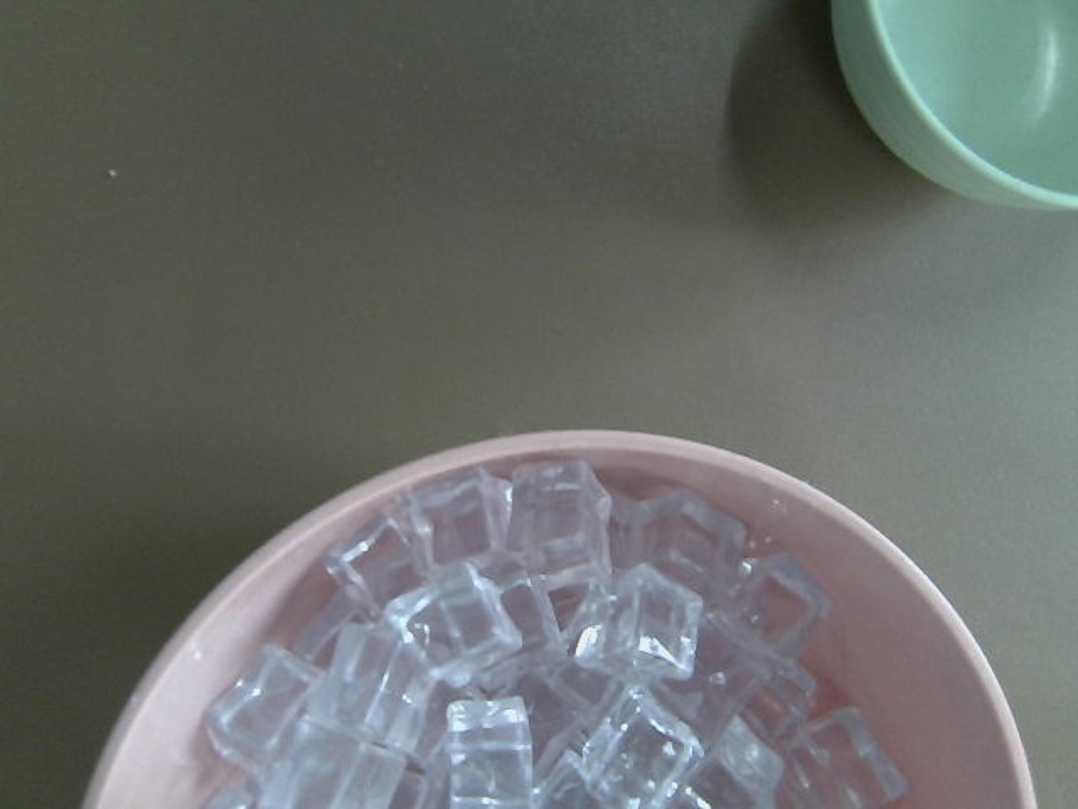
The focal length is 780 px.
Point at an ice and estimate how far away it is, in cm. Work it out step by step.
Location: (248, 720)
Edge pixels: (231, 687), (289, 725)
Size in the image = √((289 - 231)² + (725 - 687)²) = 69 px
Actual size ≈ 1.7 cm
Distance = focal length × actual size / size in the image = 780 × 1.7 / 69 = 19.2 cm
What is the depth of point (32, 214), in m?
0.234
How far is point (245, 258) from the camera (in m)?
0.241
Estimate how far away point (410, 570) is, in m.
0.189
